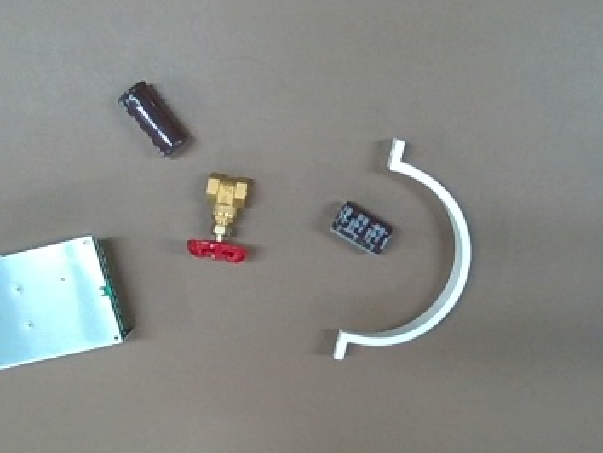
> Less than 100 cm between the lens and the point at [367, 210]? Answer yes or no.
yes
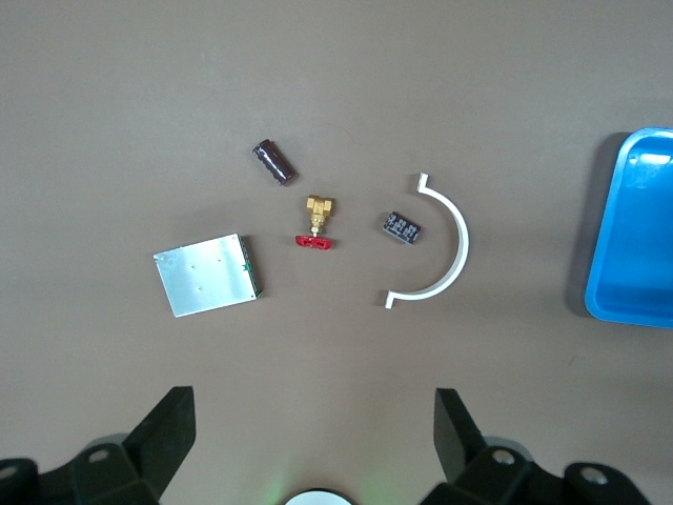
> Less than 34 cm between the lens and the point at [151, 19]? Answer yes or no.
no
